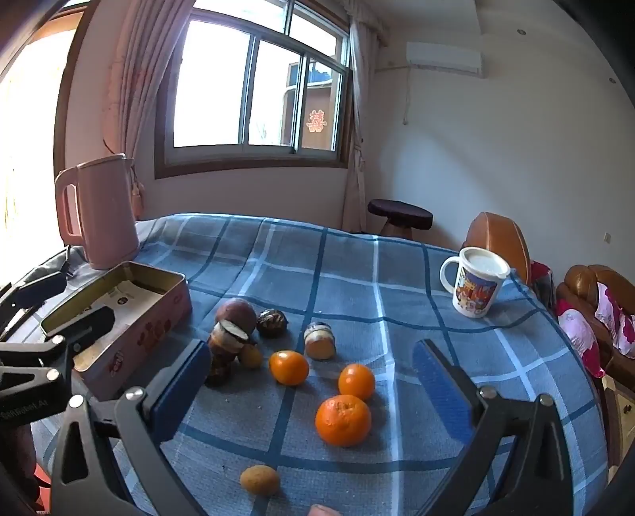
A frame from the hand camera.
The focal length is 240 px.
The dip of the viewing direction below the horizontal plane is 25°.
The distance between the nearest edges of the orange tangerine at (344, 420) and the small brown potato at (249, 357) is 84 millimeters.
